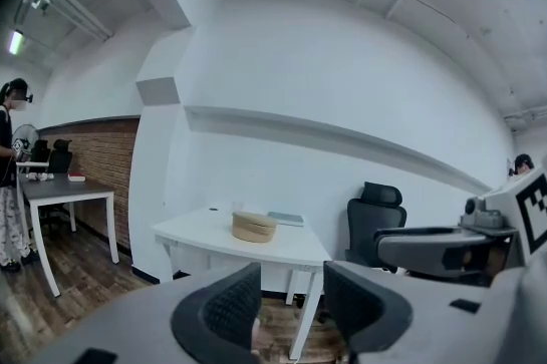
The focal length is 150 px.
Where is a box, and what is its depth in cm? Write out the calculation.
Pixel: (254, 227)
Endpoints: (232, 224), (274, 231)
Apparent size = √((274 − 232)² + (231 − 224)²) = 43 px
Physical size ≈ 19.2 cm
Distance = focal length × physical size ÷ apparent size = 150 × 19.2 ÷ 43 = 67.0 cm
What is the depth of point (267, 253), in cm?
55.1
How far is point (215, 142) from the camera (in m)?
1.081
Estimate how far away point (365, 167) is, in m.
1.150
